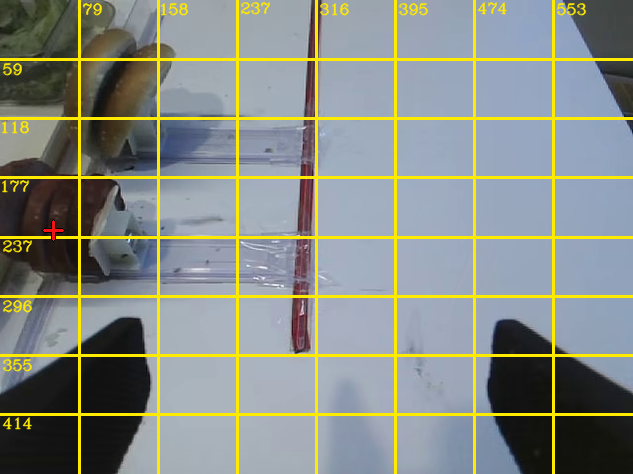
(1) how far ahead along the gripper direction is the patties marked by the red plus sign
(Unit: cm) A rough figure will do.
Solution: 16 cm
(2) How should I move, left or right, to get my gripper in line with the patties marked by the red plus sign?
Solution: Left
